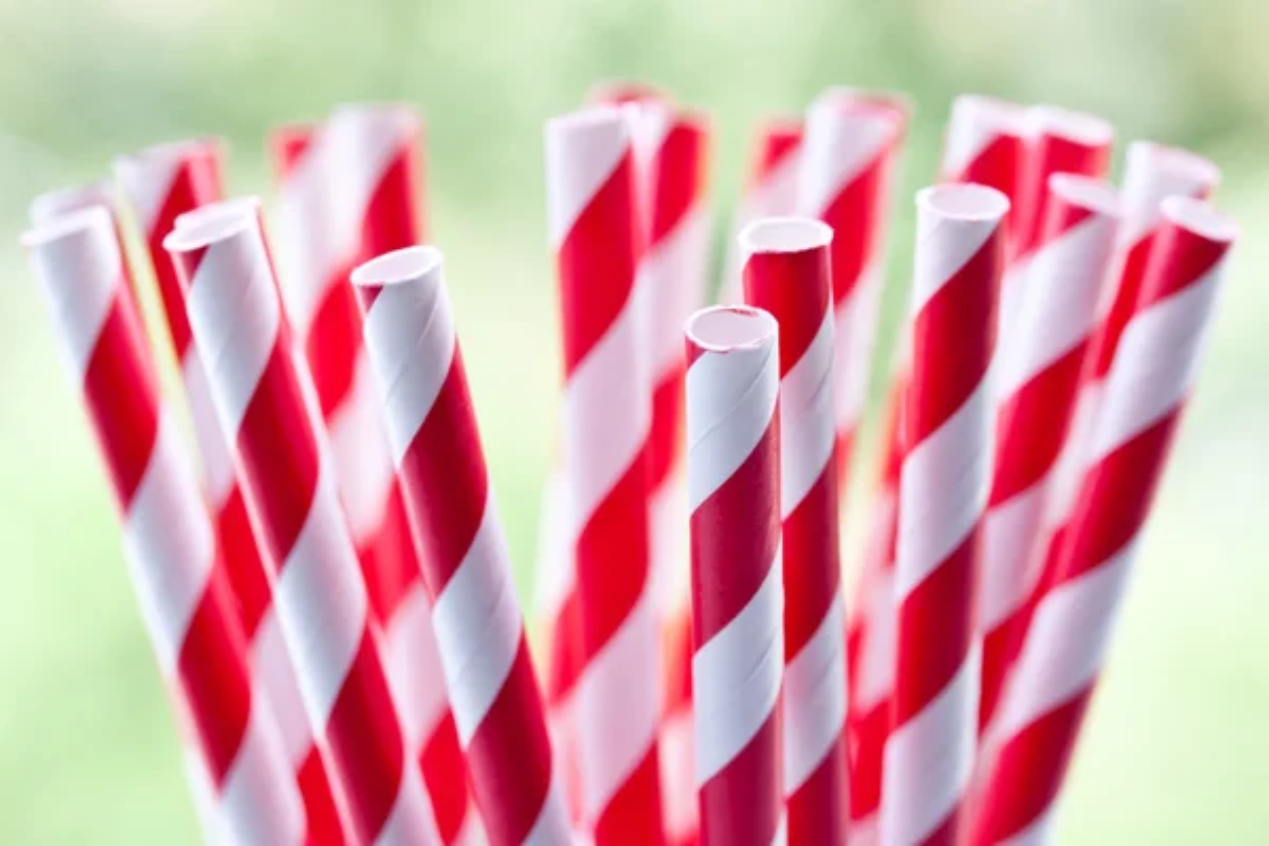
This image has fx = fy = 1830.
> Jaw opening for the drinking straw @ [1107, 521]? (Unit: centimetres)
0.5
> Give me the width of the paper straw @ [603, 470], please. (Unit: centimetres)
0.6
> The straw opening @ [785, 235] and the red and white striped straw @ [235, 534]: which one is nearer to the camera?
straw opening
